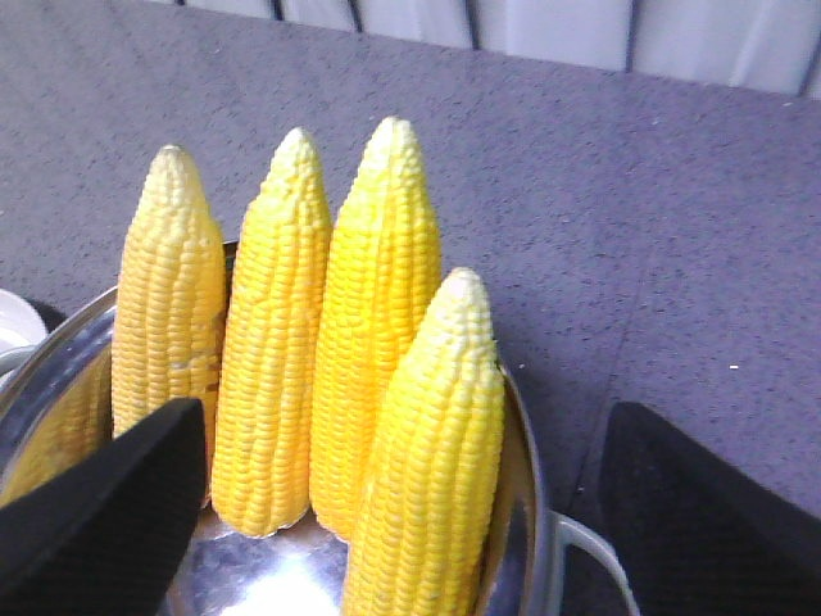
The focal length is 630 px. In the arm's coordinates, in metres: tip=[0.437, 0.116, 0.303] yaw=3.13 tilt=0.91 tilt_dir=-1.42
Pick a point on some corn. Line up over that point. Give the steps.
Corn: pixel (263, 411)
Where the gripper would land: (468, 542)
Error right in the picture ~ -0.086 m
Error up in the picture ~ 0.055 m
Picture right, in the arm's axes = (cos(yaw), sin(yaw)) = (cos(3.13), sin(3.13)) = (-1.000, 0.012)
Picture up, in the arm's axes = (-sin(yaw), cos(yaw)) = (-0.012, -1.000)
Move = error right * picture right + error up * picture up = -0.086 * (-1.000, 0.012) + 0.055 * (-0.012, -1.000) = (0.085, -0.056) m
New position = tip + move = (0.437, 0.116) + (0.085, -0.056) = (0.522, 0.060) m
Distance to move = sqrt(0.085**2 + (-0.056)**2) = 0.102 m
Lined up before the move (within 0.02 m)? 0.102 >= 0.02, so no
